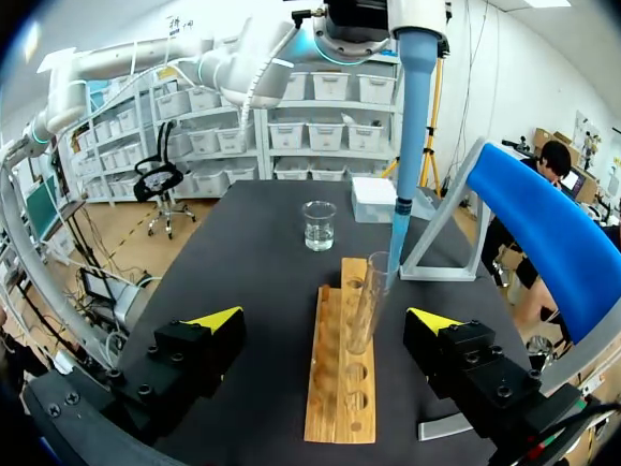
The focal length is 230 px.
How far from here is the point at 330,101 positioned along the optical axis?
60.67 inches

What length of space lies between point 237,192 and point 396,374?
0.646 m

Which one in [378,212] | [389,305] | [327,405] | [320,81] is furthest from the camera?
[320,81]

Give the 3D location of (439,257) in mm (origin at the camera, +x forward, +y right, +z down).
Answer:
(429, 276, 53)

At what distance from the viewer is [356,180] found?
585 millimetres

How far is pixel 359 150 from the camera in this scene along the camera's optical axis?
1.778 metres

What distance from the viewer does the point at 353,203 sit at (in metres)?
0.579

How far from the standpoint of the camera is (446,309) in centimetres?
32.1

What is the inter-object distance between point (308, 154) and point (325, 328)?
1.697 metres

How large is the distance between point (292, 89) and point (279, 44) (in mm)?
1572

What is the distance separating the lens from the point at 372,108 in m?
1.525

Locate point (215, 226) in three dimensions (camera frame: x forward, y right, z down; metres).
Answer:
(0.540, -0.243, -0.017)

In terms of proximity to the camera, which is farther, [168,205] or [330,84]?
[168,205]

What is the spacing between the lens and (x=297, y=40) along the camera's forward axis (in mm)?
250

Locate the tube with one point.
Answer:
(368, 302)

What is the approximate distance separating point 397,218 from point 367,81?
175.6 cm

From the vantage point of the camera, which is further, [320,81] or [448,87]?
[448,87]

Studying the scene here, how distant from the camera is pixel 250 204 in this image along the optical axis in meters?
0.622
